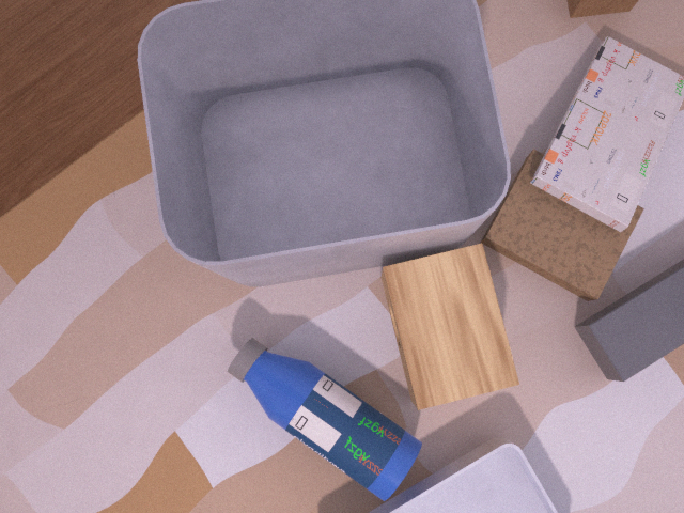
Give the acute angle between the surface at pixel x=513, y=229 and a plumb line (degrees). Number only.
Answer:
90
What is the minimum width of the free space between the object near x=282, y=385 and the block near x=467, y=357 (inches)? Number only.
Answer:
0.7
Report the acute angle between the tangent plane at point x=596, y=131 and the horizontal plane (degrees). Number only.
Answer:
12
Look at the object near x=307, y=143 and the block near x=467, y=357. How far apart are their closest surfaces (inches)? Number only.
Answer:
0.2
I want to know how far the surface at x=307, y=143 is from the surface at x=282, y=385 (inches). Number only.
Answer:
7.5
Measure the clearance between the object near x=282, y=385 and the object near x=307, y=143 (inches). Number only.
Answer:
1.5
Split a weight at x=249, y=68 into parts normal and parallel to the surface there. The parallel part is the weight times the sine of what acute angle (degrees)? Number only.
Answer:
90
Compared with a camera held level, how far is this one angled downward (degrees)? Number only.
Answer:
82
